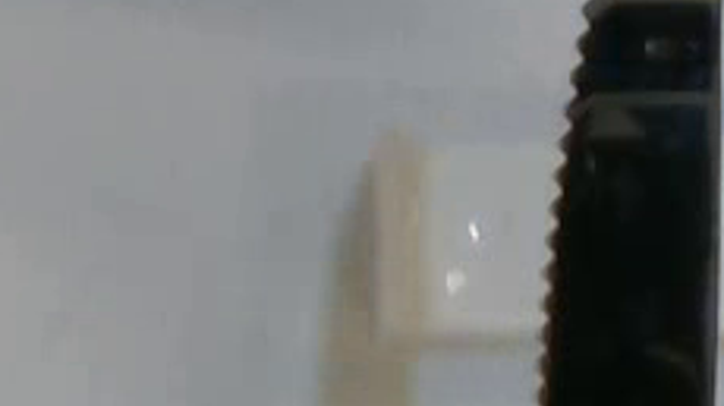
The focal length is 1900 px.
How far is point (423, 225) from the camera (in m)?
0.307
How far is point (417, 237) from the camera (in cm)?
30.7
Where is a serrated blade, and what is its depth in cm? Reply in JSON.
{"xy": [627, 357], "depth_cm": 16.0}
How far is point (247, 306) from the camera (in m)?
0.326
